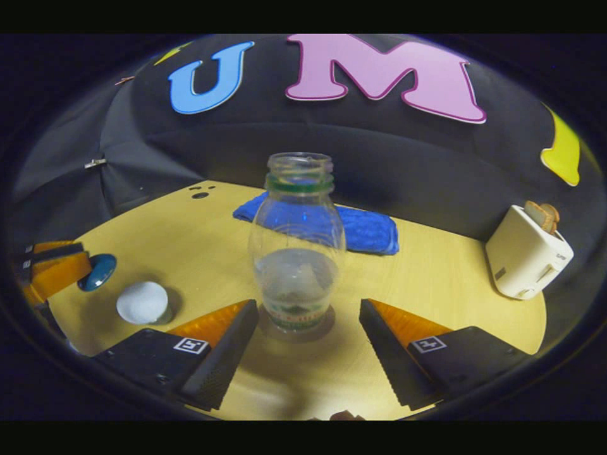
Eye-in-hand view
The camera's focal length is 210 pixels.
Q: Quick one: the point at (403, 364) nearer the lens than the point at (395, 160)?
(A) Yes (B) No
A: A
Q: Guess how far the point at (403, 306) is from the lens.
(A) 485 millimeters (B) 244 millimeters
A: B
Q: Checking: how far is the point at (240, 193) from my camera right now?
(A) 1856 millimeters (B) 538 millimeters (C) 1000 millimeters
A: B
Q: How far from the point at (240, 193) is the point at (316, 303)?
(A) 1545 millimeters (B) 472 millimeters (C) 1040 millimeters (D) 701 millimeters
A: B
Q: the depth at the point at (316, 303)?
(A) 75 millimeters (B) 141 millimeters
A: B
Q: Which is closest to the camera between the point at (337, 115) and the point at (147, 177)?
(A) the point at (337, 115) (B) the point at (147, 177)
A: A
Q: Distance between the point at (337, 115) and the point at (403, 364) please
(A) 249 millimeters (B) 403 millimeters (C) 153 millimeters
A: B
